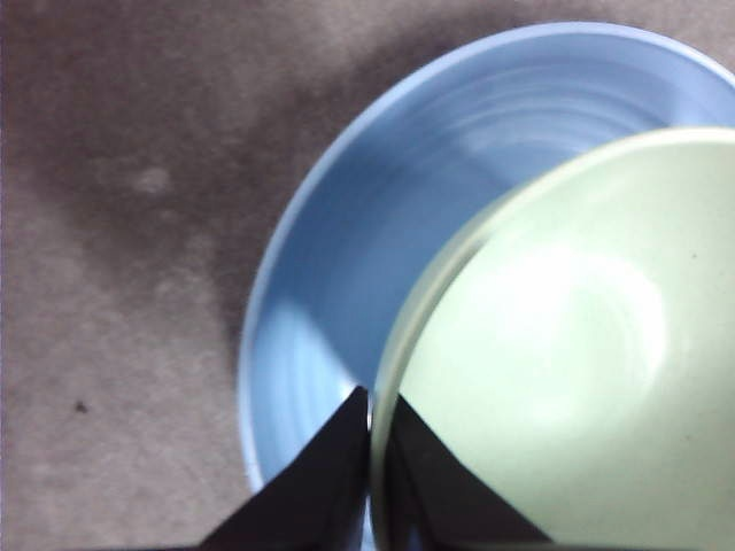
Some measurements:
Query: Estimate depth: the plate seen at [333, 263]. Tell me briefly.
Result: Estimated at 6.5 in.
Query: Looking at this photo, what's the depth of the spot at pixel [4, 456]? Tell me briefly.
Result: Roughly 5.9 in from the viewpoint.
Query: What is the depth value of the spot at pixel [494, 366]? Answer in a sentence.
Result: The depth is 6.4 in.
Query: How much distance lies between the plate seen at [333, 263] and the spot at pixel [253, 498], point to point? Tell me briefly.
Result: roughly 3.7 in
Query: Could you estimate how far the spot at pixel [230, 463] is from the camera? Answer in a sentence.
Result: The camera is 6.6 in from the spot at pixel [230, 463].
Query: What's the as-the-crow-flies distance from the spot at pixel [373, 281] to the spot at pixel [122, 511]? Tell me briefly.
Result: Best guess: 4.1 in.
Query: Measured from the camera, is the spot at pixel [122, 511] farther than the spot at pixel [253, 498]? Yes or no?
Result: Yes
